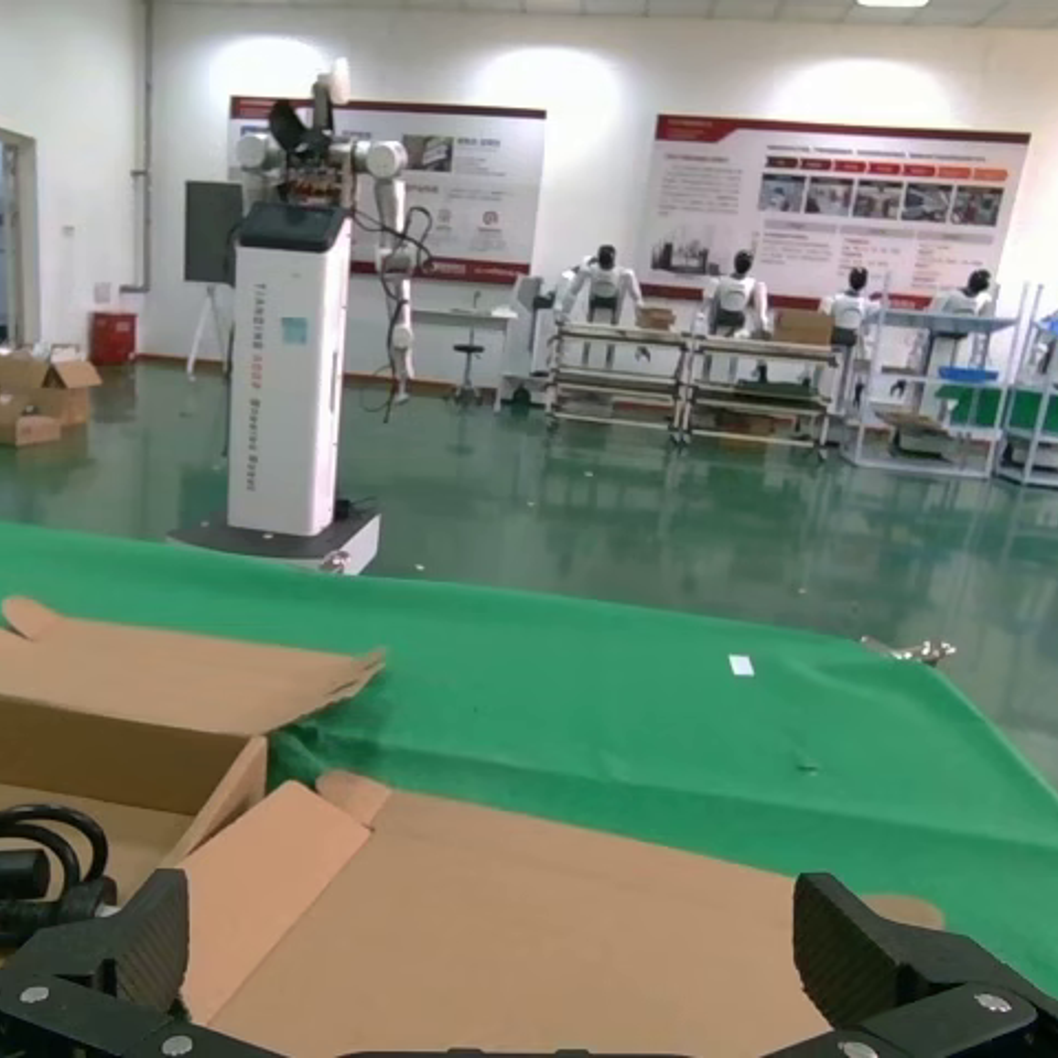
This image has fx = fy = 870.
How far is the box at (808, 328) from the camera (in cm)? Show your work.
Real size ≈ 34.0 cm
Edges: (777, 324), (832, 331)
Apparent size = sqrt((832 - 777)^2 + (331 - 324)^2) = 55 px
Depth = focal length * real size / apparent size = 870 * 34.0 / 55 = 537.8 cm
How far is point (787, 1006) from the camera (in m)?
0.344
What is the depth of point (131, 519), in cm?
355.4
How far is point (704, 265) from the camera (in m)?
6.052
